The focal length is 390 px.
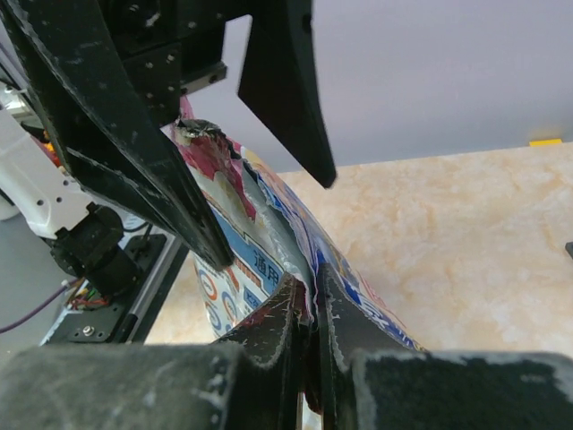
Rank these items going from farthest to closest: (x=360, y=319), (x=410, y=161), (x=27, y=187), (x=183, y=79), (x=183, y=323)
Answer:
(x=410, y=161) → (x=183, y=323) → (x=27, y=187) → (x=183, y=79) → (x=360, y=319)

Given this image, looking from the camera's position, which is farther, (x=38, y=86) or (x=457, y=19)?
(x=457, y=19)

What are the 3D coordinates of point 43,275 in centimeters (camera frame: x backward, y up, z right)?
(-70.7, -10.5, -41.8)

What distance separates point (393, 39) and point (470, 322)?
0.43 metres

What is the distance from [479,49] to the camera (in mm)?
561

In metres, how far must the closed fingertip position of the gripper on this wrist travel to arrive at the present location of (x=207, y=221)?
0.05

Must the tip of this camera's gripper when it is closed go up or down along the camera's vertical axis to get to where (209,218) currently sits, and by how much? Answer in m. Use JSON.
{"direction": "up", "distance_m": 0.020}

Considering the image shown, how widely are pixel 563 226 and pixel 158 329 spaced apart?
0.55 metres

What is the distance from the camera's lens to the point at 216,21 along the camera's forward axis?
0.569ft

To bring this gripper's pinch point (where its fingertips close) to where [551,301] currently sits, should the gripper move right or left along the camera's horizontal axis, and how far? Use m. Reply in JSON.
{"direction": "right", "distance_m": 0.278}

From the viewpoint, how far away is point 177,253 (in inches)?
25.84

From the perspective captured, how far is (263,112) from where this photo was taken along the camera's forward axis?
0.701ft

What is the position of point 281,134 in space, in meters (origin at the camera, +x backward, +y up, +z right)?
(-0.212, 0.044, -0.002)

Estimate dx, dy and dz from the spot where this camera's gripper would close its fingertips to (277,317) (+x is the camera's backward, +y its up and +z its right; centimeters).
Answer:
(5.6, -0.3, -1.3)

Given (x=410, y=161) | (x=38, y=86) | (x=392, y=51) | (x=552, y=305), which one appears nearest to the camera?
(x=38, y=86)

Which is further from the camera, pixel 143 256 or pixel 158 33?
pixel 143 256

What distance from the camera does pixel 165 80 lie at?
179mm

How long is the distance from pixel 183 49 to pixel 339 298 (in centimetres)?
14.6

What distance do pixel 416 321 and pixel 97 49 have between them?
406 millimetres

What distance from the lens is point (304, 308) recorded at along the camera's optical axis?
102 mm

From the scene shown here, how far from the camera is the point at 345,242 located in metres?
0.55

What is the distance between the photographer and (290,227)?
5.61 inches

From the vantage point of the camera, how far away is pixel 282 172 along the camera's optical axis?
732 mm

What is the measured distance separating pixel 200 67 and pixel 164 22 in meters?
0.04

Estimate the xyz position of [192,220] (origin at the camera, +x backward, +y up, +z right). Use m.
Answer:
(-0.153, -0.002, -0.036)

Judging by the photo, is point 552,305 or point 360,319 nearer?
point 360,319

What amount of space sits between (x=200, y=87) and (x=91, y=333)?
465mm
